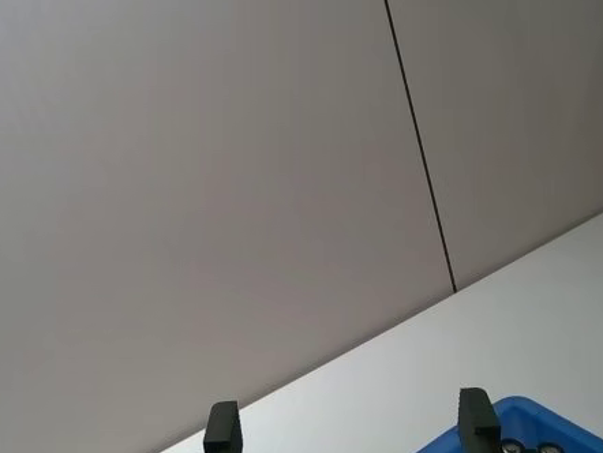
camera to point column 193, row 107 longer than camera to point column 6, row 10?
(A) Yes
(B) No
A

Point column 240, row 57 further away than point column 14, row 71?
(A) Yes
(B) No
A

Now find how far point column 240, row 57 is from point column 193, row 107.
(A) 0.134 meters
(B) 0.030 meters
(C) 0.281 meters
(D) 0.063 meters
D

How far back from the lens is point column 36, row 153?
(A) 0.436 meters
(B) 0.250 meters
A

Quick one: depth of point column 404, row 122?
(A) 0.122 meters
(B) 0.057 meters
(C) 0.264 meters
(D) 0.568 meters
D

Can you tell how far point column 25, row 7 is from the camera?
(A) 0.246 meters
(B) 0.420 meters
B

